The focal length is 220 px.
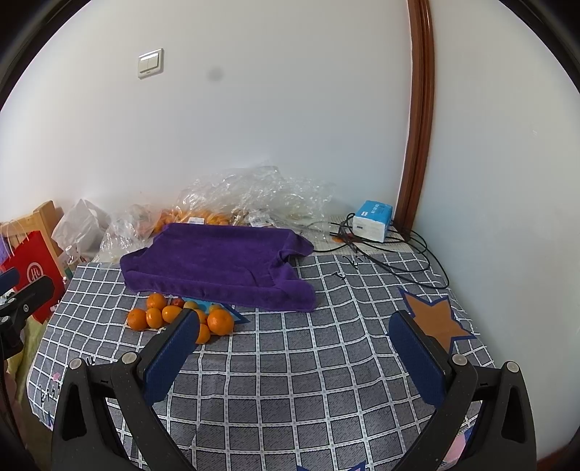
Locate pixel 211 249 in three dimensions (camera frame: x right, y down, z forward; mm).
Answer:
(-194, 6, 502)

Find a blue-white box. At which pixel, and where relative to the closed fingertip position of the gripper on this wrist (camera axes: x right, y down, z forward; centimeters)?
(373, 220), offset (19.9, -10.2, 40.5)

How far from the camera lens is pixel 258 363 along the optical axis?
0.281m

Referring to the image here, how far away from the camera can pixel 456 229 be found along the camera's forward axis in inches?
17.65

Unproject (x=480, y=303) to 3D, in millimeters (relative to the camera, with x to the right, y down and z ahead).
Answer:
(408, 125, 351)

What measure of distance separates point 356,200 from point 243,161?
367mm

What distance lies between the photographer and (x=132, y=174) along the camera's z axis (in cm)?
56.5

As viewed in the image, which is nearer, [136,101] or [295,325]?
[295,325]

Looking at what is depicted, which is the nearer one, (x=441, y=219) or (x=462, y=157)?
(x=462, y=157)

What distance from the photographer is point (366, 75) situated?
0.470m

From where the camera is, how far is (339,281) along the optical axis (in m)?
0.416

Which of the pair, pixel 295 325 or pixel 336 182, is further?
pixel 336 182

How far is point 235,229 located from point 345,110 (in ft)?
1.449

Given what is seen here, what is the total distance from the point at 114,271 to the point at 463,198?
85.4cm

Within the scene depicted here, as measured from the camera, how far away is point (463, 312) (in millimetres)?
359

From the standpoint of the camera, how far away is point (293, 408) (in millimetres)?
227

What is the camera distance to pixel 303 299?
14.23 inches

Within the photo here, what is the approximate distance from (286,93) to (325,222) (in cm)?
37.6
